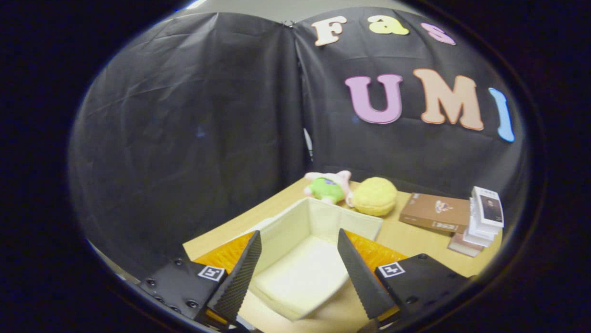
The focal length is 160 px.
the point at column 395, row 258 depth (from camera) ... 7.3 centimetres
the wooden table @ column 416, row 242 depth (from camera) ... 30.8 centimetres
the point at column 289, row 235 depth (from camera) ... 36.0 centimetres
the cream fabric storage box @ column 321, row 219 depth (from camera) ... 37.7 centimetres
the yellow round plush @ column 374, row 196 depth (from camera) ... 46.1 centimetres
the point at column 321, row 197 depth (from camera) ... 57.5 centimetres
